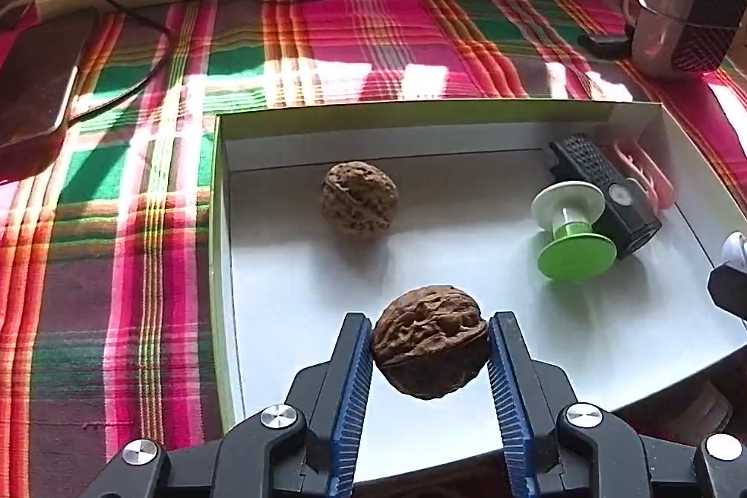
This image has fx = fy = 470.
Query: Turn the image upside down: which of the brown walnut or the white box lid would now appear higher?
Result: The brown walnut
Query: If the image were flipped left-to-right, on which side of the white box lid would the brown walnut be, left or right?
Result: Right
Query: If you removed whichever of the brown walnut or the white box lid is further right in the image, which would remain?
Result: The brown walnut
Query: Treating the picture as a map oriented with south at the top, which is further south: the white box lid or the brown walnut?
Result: The white box lid
